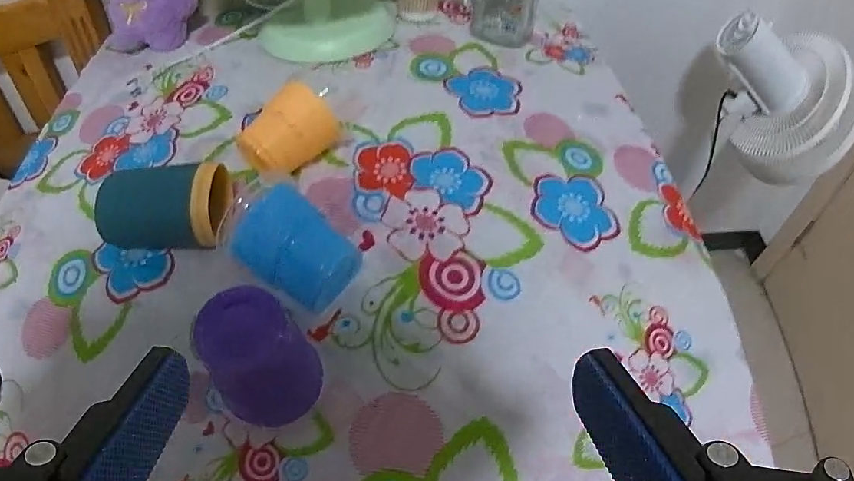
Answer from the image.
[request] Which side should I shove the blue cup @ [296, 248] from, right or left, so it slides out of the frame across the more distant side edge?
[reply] Left
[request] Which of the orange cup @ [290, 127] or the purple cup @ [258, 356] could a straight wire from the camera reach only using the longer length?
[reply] The orange cup
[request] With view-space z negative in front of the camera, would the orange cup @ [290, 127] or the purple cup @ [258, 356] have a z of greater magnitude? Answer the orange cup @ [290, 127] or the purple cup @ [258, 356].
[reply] The orange cup
